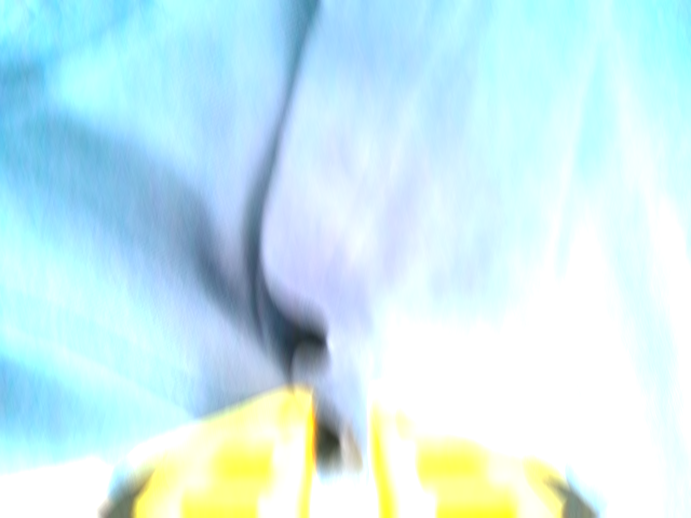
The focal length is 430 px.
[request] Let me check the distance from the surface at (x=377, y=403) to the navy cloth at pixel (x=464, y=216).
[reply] Roughly 0.050 m.
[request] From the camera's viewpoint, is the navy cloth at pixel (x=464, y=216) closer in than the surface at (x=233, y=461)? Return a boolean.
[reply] False
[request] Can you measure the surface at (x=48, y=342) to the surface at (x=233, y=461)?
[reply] Estimated: 0.046 m.
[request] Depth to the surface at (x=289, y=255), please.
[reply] It's 0.093 m away.
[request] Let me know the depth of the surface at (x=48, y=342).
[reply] Depth: 0.084 m.
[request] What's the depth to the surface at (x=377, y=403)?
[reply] Roughly 0.085 m.
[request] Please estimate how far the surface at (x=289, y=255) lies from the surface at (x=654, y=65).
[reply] About 0.097 m, straight-line.
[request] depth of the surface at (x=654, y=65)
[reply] I'd estimate 0.100 m.
